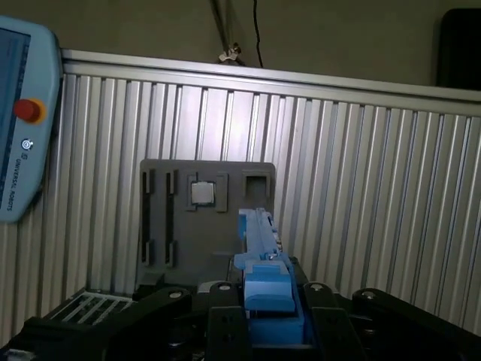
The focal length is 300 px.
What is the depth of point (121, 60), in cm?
44.6
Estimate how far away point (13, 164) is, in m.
0.433
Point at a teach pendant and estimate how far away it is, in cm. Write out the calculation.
Position in the image: (22, 113)
Edges: (31, 23), (31, 213)
Apparent size = 213 - 23 = 190 px
Real size ≈ 28.2 cm
Depth = focal length * real size / apparent size = 300 * 28.2 / 190 = 44.5 cm
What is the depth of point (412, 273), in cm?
45.6
